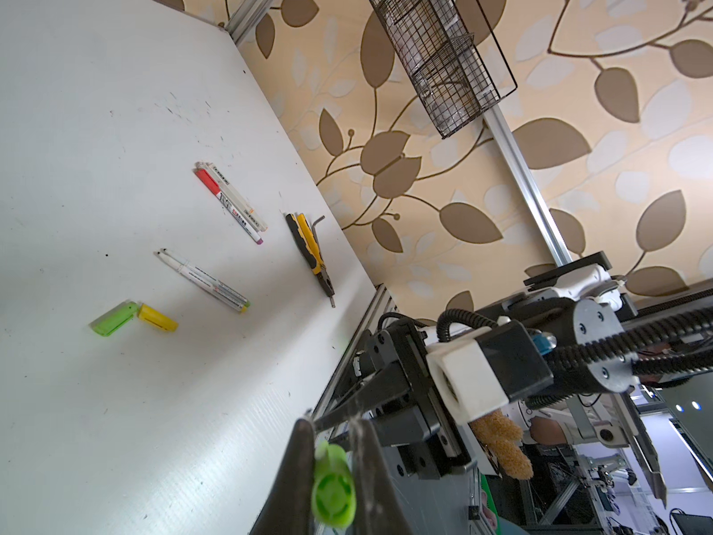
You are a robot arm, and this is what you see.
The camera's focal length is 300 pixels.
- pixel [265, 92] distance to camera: 31.1 inches.
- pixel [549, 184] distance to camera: 26.4 inches.
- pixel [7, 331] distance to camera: 8.5 inches.
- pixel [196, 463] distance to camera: 11.6 inches.
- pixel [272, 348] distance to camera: 17.1 inches.
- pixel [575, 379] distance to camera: 8.0 inches.
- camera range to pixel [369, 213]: 32.1 inches.
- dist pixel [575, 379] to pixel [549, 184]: 23.1 inches.
